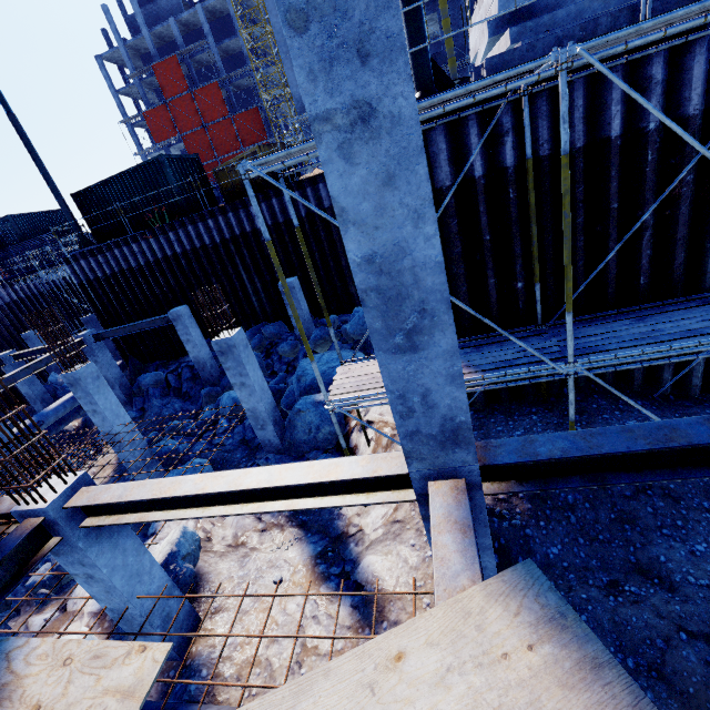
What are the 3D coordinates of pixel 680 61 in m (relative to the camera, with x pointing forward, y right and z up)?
(5.00, 4.59, 4.13)

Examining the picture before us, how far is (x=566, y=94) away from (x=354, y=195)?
356 centimetres

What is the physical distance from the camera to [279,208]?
14.3m

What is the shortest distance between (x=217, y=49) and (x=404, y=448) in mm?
61445

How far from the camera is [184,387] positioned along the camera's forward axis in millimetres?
16344

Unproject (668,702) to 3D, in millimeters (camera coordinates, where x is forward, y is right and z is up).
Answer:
(4207, 3714, -4122)

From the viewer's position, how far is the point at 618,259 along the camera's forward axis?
6.22m

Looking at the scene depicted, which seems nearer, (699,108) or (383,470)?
(383,470)

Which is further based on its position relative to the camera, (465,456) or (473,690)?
(465,456)

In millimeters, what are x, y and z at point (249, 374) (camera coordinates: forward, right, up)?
(9094, -2714, -497)

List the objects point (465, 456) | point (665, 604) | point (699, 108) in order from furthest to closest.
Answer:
1. point (699, 108)
2. point (665, 604)
3. point (465, 456)

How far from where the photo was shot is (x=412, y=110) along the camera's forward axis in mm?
1961

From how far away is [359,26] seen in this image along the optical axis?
1829 millimetres

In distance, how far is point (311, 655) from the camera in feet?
17.6

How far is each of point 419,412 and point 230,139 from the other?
185ft

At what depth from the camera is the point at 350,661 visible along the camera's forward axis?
212cm

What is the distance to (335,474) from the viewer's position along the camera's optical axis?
3.61 m

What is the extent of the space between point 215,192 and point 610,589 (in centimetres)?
2149

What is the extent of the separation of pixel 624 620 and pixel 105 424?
12675 mm

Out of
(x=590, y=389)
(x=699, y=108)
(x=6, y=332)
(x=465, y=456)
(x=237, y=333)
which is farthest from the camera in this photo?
(x=6, y=332)

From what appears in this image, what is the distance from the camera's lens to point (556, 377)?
219 inches

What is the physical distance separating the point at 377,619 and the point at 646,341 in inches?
235

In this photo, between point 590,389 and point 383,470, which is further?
point 590,389
